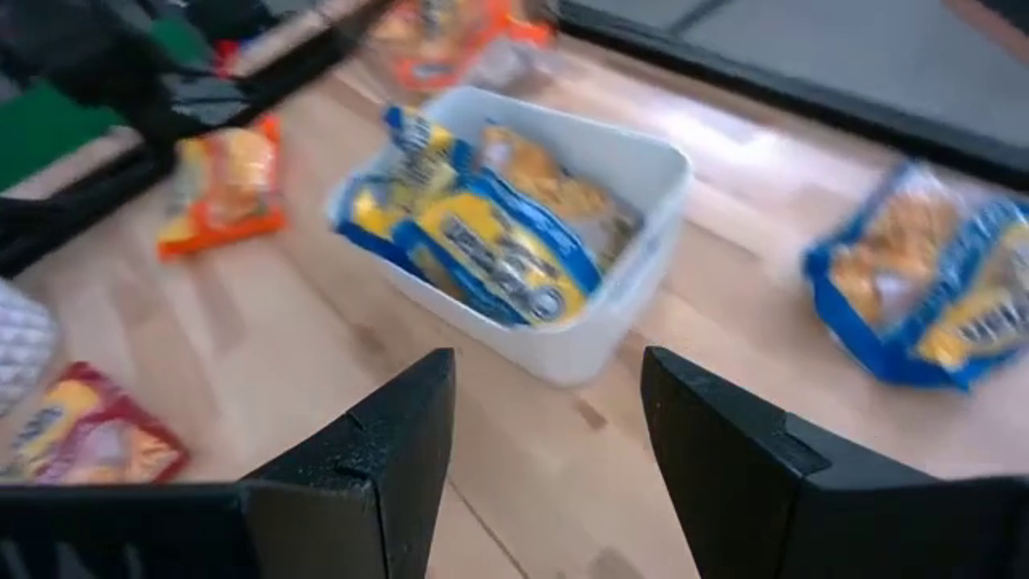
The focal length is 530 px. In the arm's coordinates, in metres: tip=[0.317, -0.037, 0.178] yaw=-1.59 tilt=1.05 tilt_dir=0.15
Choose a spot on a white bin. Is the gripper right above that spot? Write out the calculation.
White bin: at (613, 155)
Spot straight below the gripper: (644, 559)
Gap right in the image ≈ 0.019 m (as if seen from straight overhead; perspective puts the point's pixel left of the landing spot)
Gap up in the image ≈ 0.212 m
Image right, in the arm's axes = (cos(yaw), sin(yaw)) = (cos(-1.59), sin(-1.59)) = (-0.019, -1.000)
Image up, in the arm's axes = (-sin(yaw), cos(yaw)) = (1.000, -0.019)
Move = gap right × image right + gap up × image up = 0.019 × (-0.019, -1.000) + 0.212 × (1.000, -0.019) = (0.212, -0.023) m
New position = tip + move = (0.317, -0.037) + (0.212, -0.023) = (0.529, -0.060) m
Length of the move = √(0.212² + (-0.023)²) = 0.213 m
Lined up (within 0.02 m)? 0.213 ≥ 0.02, so no
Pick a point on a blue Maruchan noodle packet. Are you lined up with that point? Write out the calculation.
Blue Maruchan noodle packet: at (491, 248)
Spot straight below the gripper: (644, 559)
Gap right in the image ≈ -0.058 m
Gap up in the image ≈ 0.153 m
Image right, in the arm's axes = (cos(yaw), sin(yaw)) = (cos(-1.59), sin(-1.59)) = (-0.019, -1.000)
Image up, in the arm's axes = (-sin(yaw), cos(yaw)) = (1.000, -0.019)
Move = gap right × image right + gap up × image up = -0.058 × (-0.019, -1.000) + 0.153 × (1.000, -0.019) = (0.154, 0.055) m
New position = tip + move = (0.317, -0.037) + (0.154, 0.055) = (0.471, 0.018) m
Length of the move = √(0.154² + 0.055²) = 0.164 m
Lined up (within 0.02 m)? 0.164 ≥ 0.02, so no
